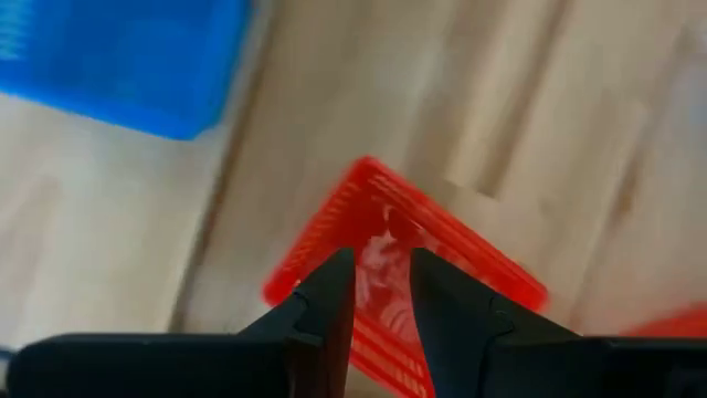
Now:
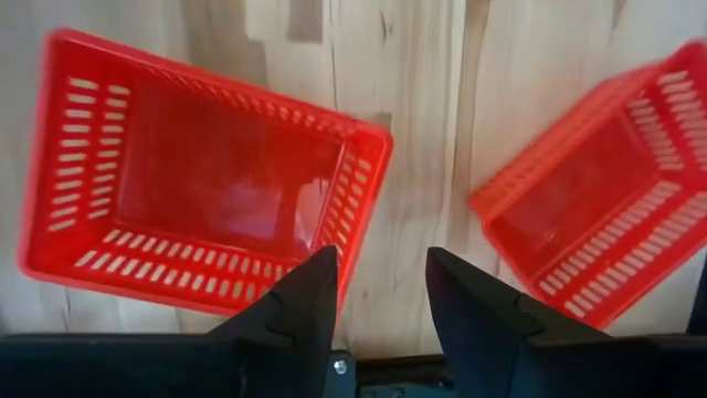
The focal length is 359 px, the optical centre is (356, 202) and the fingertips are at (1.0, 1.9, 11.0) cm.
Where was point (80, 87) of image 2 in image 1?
[349, 187]
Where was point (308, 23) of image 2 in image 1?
[492, 184]
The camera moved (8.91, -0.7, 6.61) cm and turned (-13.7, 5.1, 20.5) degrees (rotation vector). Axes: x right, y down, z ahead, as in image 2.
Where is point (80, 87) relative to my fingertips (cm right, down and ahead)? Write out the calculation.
Match in image 1: (349, 187)
Lens distortion: small
Corrected for the turn = (349, 187) rotated by (13.7, -5.1, -20.5) degrees = (296, 109)
Shift in x = 296 - 80 = 216 px
Pixels from centre = 296 - 356 = -60 px
Depth = (focal length * move right - pixels from centre * move ahead) / shift = (359 * 8.91 - (-60) * 6.61) / 216 = (3198.69 - (-396.6)) / 216 = 3595.29 / 216 = 16.6 cm
Right of the camera ≈ -12.9 cm
Down from the camera ≈ -5.4 cm
Offset = (right, down, depth) - fingertips = (-12.9, -5.4, 16.6) - (1.0, 1.9, 11.0) = (-13.9, -7.3, 5.6) cm
Would closing now pinch that exact spot? no
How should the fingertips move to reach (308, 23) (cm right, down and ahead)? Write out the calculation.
Match in image 1: (492, 184)
Lens distortion: small
Corrected for the turn = (492, 184) rotated by (13.7, -5.1, -20.5) degrees = (433, 56)
Shift in x = 433 - 308 = 125 px
Pixels from centre = 433 - 356 = 77 px
Depth = (focal length * move right - pixels from centre * move ahead) / shift = (359 * 8.91 - 77 * 6.61) / 125 = (3198.69 - 508.97) / 125 = 2689.72 / 125 = 21.5 cm
Right of the camera = (x - centre x) * depth / focal length = (308 - 356) * 21.5 / 359 = -2.9 cm
Down from the camera = (y - centre y) * depth / focal length = (23 - 202) * 21.5 / 359 = -10.7 cm
Offset = (right, down, depth) - fingertips = (-2.9, -10.7, 21.5) - (1.0, 1.9, 11.0) = (-3.9, -12.6, 10.5) cm
Would closing now pinch that exact spot? no
